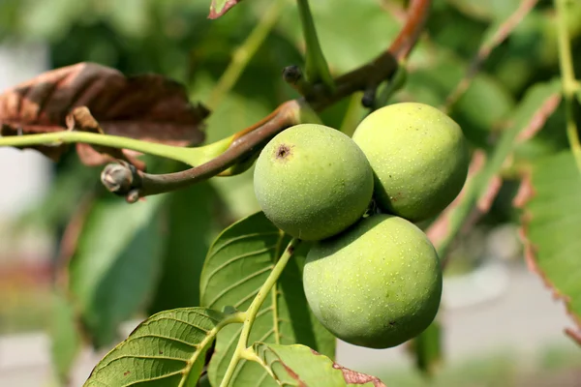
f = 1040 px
Q: I need to know which is nearer the camera, the green walnut near (375, 282) or the green leaf near (493, 163). Tell me briefly.
A: The green walnut is in front.
Q: how far away is the sunlit leaf near (116, 263) from the camera in this shot
Tell me briefly.
A: 52.1 cm from the camera.
Q: How far should the jaws open to grab the green walnut near (375, 282)? Tell me briefly.
A: Probably around 4.5 cm.
